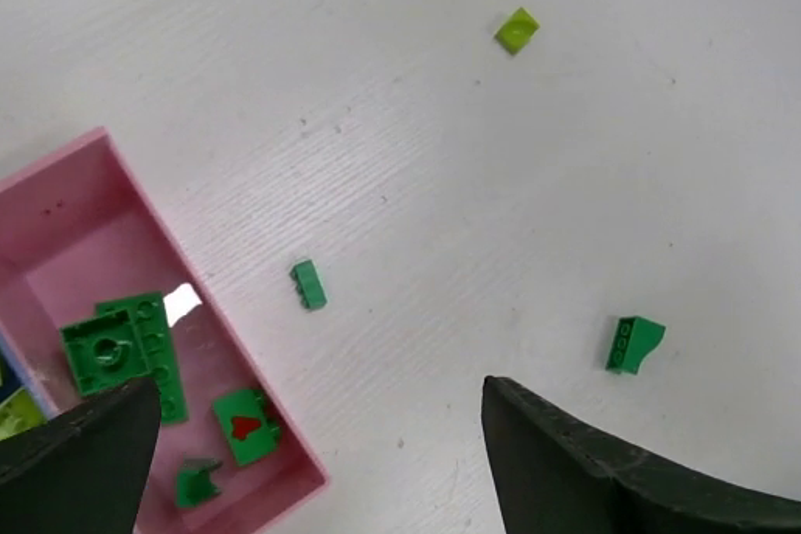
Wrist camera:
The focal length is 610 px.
Question: so is the pink bin at 67,236 left of the tool tip or what
Yes or no?
Answer: yes

Question: Could you estimate how far the pink bin at 67,236 is from the camera? In inches, please. Answer in a sentence.
Answer: Its depth is about 11.4 in.

